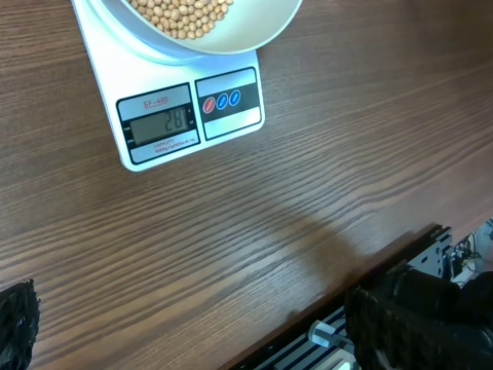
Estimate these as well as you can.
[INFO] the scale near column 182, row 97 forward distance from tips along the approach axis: 22.2 cm.
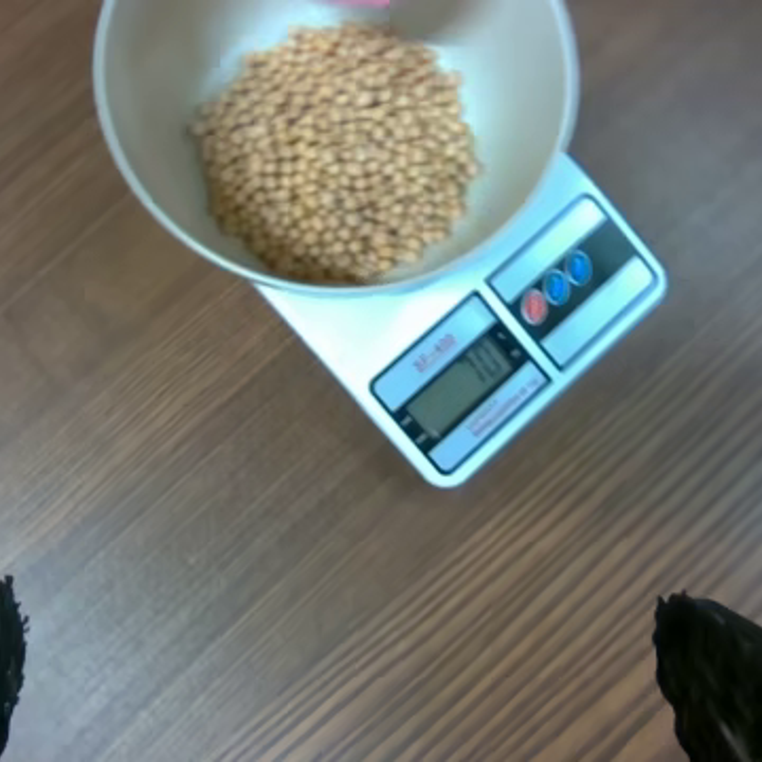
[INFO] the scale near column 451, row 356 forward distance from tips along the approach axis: 21.3 cm.
